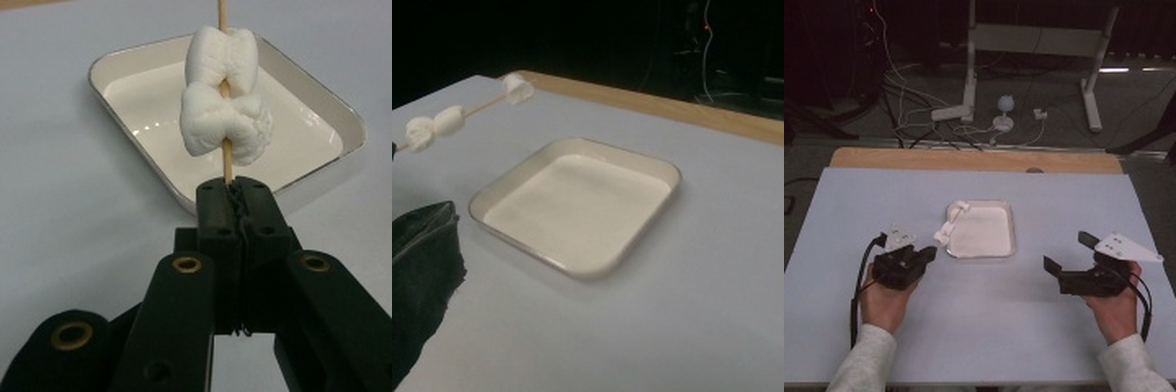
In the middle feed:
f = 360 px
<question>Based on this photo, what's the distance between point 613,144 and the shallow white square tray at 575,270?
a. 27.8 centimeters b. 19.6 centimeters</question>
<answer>b.</answer>
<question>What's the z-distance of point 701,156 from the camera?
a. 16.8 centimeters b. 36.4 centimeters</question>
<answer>b.</answer>
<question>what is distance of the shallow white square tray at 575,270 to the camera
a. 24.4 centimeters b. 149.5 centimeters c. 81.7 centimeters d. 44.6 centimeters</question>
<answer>a.</answer>
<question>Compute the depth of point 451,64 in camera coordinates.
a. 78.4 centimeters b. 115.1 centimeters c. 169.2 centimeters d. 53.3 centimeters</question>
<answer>b.</answer>
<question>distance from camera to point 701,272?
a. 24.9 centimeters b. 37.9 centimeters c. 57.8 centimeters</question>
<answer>a.</answer>
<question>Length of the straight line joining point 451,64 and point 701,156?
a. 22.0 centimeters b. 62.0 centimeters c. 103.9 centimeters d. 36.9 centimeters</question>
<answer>c.</answer>
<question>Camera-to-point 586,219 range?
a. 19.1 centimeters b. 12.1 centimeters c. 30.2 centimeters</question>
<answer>c.</answer>
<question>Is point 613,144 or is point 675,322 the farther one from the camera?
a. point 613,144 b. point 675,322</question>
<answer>a.</answer>
